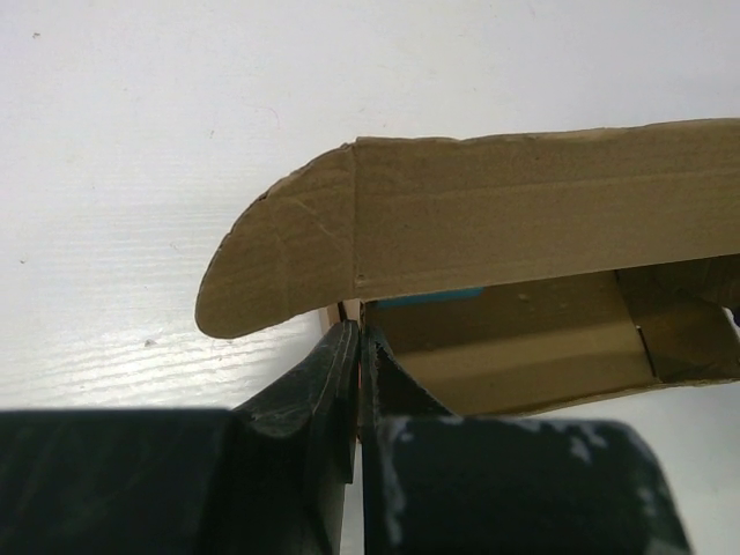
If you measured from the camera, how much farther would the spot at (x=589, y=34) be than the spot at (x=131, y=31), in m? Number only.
0.067
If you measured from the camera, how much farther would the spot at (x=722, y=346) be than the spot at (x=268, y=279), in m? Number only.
0.093
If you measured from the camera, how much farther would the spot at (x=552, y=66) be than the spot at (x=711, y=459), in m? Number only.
0.054
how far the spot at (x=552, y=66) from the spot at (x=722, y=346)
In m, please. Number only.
0.208
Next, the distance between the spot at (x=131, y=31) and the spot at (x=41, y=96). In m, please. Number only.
0.061
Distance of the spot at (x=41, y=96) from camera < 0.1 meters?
No.
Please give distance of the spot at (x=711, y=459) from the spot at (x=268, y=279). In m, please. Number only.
0.282
